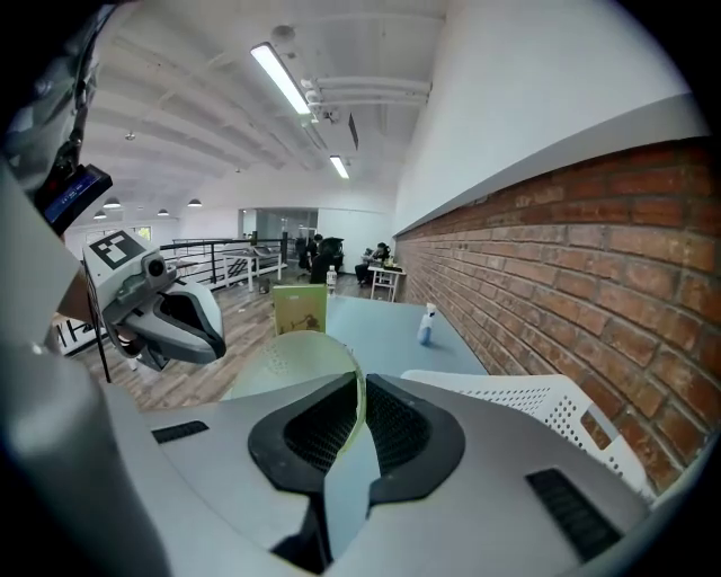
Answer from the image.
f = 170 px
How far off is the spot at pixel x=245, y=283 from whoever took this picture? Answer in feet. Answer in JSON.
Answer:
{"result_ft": 11.5}
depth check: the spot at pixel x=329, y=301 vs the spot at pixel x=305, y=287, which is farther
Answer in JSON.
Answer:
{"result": "spot at pixel x=329, y=301"}
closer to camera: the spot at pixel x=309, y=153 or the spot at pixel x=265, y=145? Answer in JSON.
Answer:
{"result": "spot at pixel x=265, y=145"}
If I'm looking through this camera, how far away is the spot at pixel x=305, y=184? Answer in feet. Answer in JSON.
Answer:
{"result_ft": 13.8}
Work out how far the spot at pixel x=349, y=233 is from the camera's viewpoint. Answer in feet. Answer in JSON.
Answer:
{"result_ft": 15.1}
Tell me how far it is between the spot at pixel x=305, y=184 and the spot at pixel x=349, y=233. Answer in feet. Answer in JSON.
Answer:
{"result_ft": 6.3}
